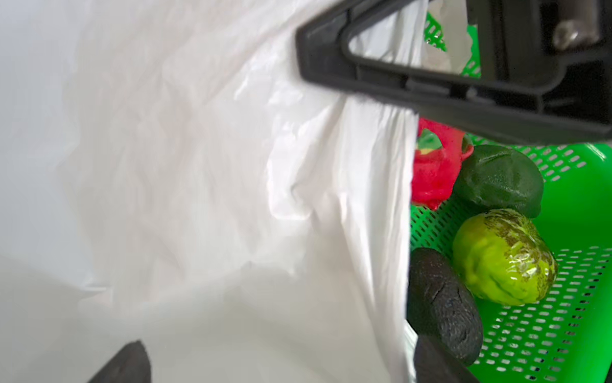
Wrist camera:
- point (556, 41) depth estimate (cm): 8.7
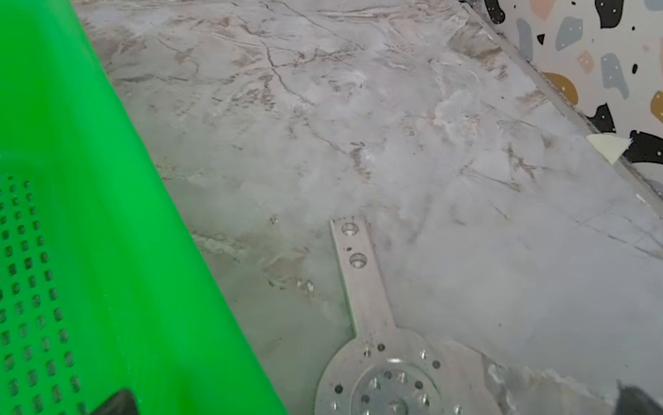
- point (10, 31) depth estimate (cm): 25.0
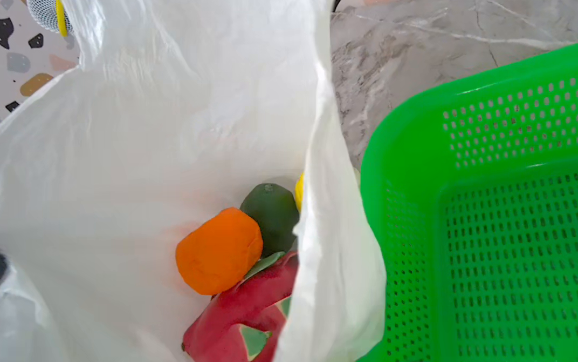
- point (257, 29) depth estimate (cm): 21.0
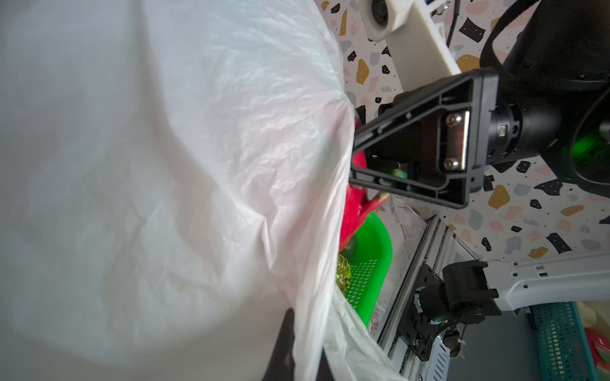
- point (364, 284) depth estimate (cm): 35.1
